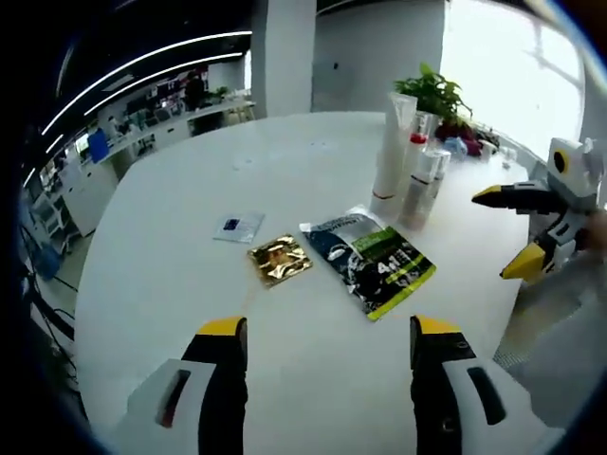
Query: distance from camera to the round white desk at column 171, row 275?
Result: 0.206 metres.
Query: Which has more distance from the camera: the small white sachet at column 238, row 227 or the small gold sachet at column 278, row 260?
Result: The small white sachet.
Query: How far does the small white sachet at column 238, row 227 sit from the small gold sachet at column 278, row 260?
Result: 0.091 metres.
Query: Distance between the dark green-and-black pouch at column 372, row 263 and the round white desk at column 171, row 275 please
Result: 0.264 metres.
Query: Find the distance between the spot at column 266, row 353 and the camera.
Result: 0.156 metres.
